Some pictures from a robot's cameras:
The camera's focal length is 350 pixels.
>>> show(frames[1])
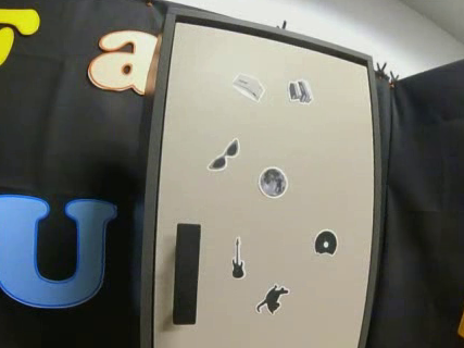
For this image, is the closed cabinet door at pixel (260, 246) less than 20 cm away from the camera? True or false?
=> false
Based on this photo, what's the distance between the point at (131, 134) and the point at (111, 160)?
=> 10.1 cm
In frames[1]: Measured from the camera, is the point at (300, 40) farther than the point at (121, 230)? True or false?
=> false
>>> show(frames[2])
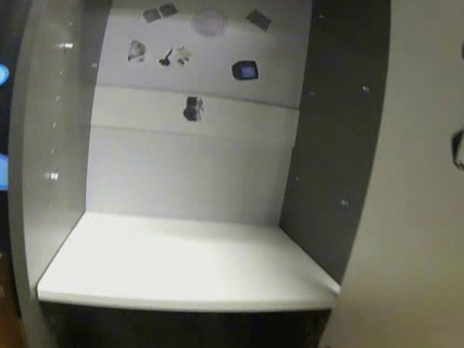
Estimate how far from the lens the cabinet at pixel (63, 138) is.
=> 38.9 cm
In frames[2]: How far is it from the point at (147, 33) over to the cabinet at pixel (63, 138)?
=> 28.3 cm
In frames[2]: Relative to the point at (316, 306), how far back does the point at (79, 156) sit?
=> 12.8 cm
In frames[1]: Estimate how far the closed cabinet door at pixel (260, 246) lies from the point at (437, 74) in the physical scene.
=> 95.7 cm
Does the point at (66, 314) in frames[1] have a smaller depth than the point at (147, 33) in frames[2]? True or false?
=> false
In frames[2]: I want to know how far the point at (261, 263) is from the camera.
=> 45.7 cm
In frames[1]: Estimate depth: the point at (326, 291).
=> 50.7 cm
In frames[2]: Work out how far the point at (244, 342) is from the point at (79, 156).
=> 43.6 cm
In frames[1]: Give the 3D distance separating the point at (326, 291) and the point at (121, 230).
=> 56.3 cm
